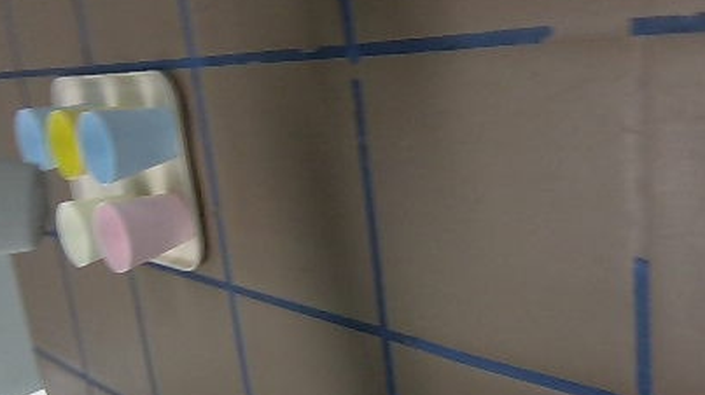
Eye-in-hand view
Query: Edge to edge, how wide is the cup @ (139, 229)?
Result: I'd put it at 0.064 m.
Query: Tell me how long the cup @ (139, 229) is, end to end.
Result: I'd put the cup @ (139, 229) at 0.102 m.
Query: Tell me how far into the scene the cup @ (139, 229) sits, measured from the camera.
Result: It's about 0.836 m away.
